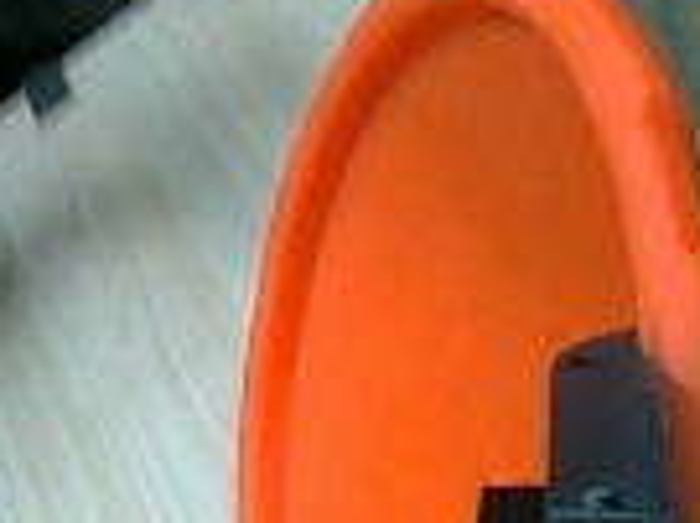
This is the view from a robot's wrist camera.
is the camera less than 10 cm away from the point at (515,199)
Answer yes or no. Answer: No.
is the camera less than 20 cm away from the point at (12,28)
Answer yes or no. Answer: No.
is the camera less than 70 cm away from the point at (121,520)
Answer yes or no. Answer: Yes.
